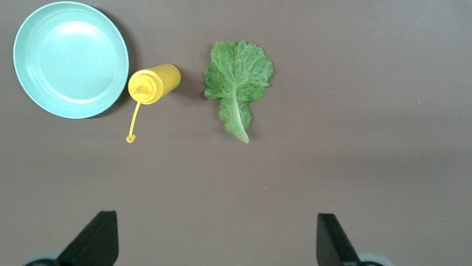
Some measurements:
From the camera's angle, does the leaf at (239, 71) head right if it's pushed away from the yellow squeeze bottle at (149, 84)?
Yes

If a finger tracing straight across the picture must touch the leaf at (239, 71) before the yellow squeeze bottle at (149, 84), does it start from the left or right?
Right

